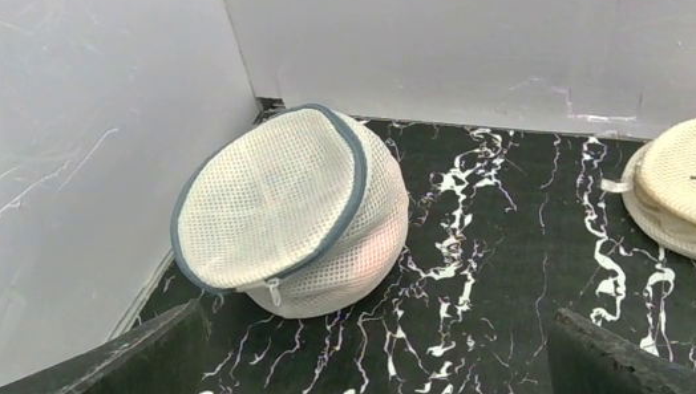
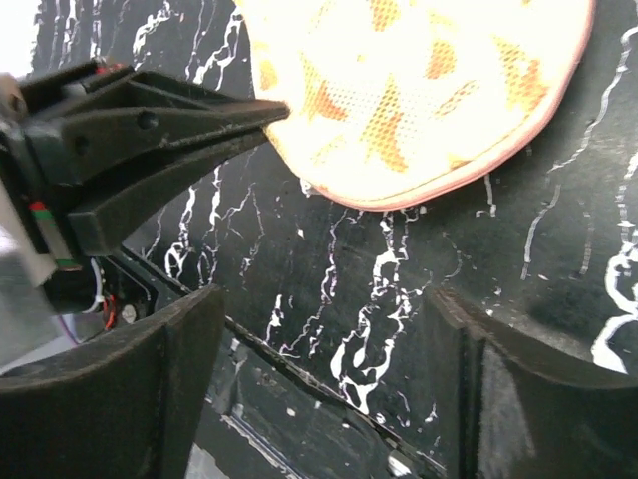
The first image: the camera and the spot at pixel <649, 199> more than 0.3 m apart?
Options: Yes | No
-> Yes
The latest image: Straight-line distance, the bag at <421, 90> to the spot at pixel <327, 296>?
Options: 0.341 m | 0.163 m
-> 0.163 m
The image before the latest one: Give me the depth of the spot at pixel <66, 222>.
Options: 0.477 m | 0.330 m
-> 0.477 m
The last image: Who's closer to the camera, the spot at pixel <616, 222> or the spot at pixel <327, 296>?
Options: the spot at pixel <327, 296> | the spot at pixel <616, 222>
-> the spot at pixel <616, 222>
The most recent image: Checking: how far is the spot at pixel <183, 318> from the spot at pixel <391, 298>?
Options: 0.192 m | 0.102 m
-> 0.192 m
